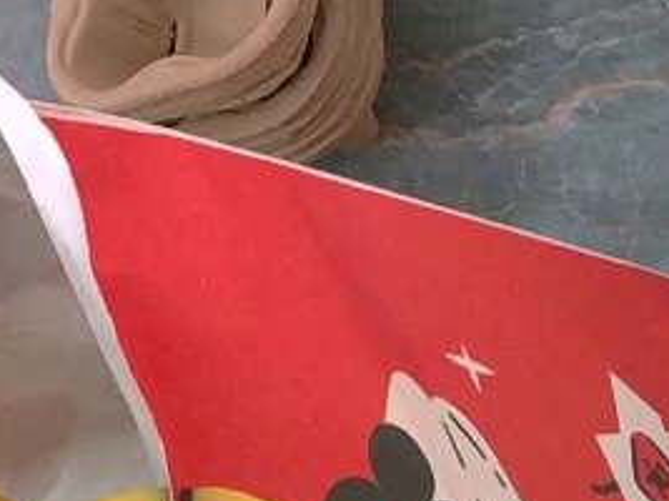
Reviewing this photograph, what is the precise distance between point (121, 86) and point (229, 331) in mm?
221

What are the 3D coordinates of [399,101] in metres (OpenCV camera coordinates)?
(0.026, -0.061, 0.406)

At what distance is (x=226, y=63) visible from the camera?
1.000 feet

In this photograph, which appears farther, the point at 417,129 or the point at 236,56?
the point at 417,129

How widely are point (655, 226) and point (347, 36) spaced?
4.80 inches

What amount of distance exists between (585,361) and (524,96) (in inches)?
7.72

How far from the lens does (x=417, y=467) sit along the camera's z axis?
14.0 cm

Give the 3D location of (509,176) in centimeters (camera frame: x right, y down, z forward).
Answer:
(6.4, -2.8, 37.7)

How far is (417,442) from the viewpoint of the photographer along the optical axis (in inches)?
5.61

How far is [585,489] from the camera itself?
173 millimetres

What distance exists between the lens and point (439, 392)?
15.5 centimetres

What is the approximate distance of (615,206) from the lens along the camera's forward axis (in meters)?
0.356

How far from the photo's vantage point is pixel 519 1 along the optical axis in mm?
389

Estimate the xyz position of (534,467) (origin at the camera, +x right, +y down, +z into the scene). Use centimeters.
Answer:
(3.1, 3.4, 16.5)

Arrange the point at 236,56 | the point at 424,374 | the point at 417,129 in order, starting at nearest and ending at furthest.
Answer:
1. the point at 424,374
2. the point at 236,56
3. the point at 417,129

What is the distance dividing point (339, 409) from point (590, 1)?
0.936ft

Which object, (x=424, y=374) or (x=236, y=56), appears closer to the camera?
(x=424, y=374)

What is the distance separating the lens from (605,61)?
0.368 metres

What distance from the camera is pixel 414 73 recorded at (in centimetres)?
40.5

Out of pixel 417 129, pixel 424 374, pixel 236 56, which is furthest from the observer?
pixel 417 129

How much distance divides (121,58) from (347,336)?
0.243 metres

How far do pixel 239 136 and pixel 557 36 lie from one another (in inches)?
5.12
